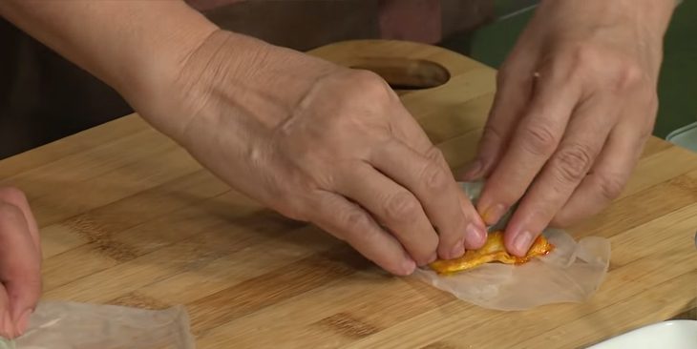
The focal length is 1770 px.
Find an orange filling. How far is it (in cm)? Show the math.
Pixel: (491, 255)
Edges: (429, 265), (553, 245)
Span in pixels = √((553 − 429)² + (265 − 245)²) = 126 px
Actual span ≈ 6.1 cm
Distance = focal length × actual span / span in pixels = 1770 × 6.1 / 126 = 85.7 cm
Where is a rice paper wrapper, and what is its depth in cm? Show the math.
Pixel: (531, 276)
Edges: (414, 276), (609, 262)
Span in pixels = √((609 − 414)² + (276 − 262)²) = 196 px
Actual span ≈ 9.3 cm
Distance = focal length × actual span / span in pixels = 1770 × 9.3 / 196 = 84.0 cm
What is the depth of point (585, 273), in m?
0.843
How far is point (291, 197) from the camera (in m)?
0.821
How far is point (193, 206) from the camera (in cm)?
91.0
